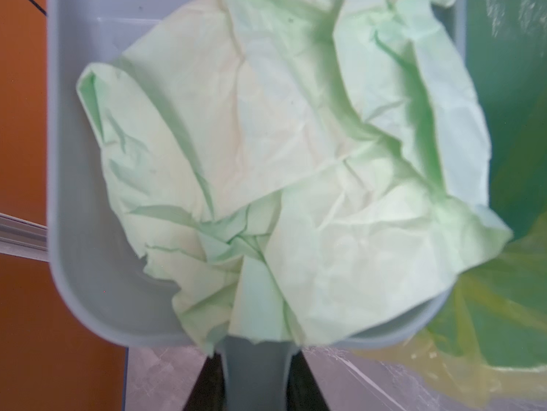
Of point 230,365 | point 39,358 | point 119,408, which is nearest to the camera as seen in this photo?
point 230,365

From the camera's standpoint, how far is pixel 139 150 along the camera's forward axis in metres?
0.076

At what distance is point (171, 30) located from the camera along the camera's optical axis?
3.11 inches

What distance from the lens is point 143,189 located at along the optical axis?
3.05 inches

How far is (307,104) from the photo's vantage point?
0.070 metres

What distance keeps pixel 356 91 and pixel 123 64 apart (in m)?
0.076

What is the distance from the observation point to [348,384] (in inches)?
13.21

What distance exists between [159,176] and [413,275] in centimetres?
8.1

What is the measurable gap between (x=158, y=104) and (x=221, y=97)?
2.3 centimetres

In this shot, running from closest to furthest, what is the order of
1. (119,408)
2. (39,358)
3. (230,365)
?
(230,365) < (39,358) < (119,408)

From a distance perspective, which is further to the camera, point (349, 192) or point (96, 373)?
point (96, 373)

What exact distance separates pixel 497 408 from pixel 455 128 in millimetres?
366

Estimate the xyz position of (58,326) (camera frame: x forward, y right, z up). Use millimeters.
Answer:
(412, -386, -202)

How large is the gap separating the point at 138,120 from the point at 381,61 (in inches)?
2.92

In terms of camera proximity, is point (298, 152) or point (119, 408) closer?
point (298, 152)

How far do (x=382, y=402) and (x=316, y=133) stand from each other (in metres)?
0.372

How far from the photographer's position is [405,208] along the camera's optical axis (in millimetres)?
71

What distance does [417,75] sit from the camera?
0.237ft

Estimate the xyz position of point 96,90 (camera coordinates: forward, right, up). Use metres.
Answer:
(0.075, -0.057, 0.035)

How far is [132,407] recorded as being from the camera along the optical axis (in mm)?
430

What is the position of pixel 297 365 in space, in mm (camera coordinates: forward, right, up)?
(79, 7, -48)

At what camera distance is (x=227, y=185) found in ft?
0.237

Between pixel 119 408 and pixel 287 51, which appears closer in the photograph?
pixel 287 51
